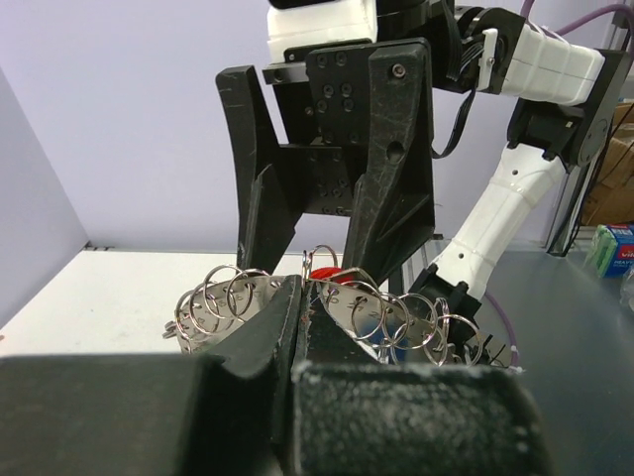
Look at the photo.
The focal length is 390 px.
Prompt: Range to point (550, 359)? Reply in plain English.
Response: Roughly 56.0 cm from the viewpoint.

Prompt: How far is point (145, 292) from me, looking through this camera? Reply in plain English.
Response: 75.1 cm.

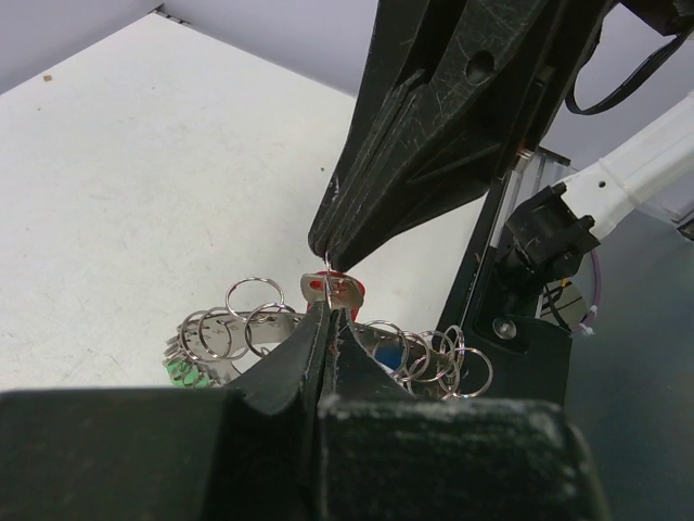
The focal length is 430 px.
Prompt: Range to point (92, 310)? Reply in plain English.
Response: Roughly 45.8 cm from the viewpoint.

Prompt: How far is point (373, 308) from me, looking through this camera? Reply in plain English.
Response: 51.6 cm.

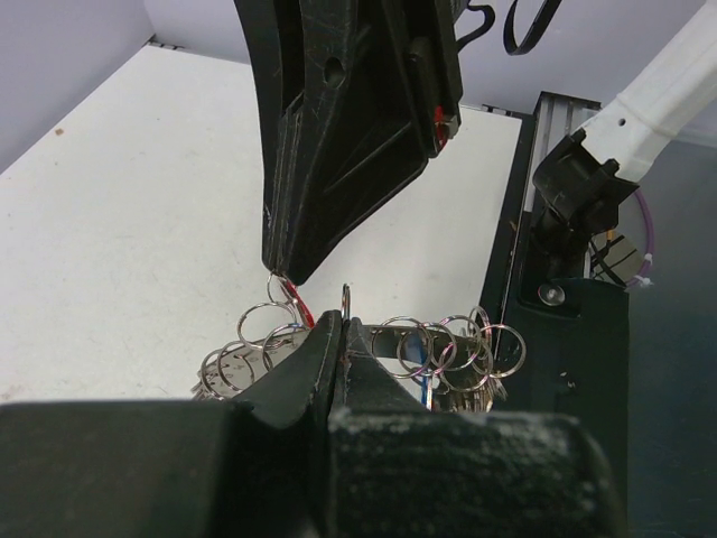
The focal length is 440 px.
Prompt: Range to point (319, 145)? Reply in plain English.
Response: Roughly 15.7 cm from the viewpoint.

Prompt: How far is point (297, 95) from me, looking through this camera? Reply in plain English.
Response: 16.5 cm.

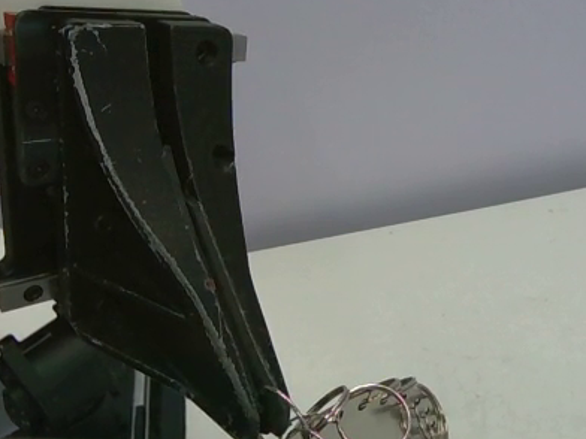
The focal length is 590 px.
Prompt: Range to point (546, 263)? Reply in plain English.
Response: Roughly 66.9 cm from the viewpoint.

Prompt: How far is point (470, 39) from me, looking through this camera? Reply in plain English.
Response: 68.3 cm.

